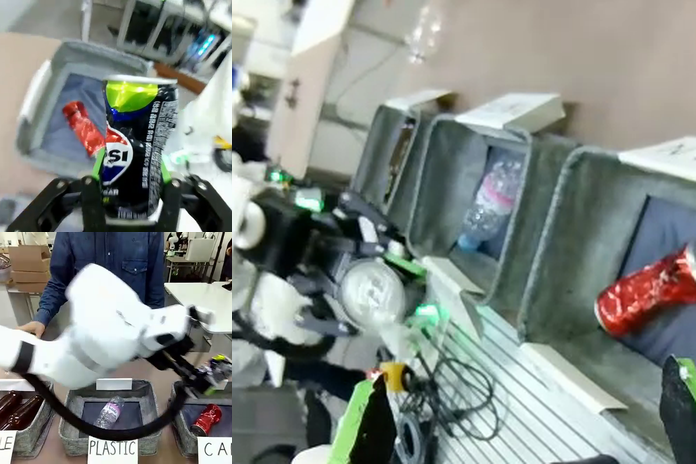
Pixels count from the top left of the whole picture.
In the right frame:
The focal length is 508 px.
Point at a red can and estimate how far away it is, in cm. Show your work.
Location: (658, 287)
Opposite edges: (647, 265), (668, 306)
Apparent size = √((668 − 647)² + (306 − 265)²) = 46 px
True size ≈ 4.5 cm
Depth = focal length × true size / apparent size = 508 × 4.5 / 46 = 49.7 cm
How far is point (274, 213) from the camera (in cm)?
43.2
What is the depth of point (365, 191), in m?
1.101
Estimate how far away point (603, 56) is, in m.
0.626
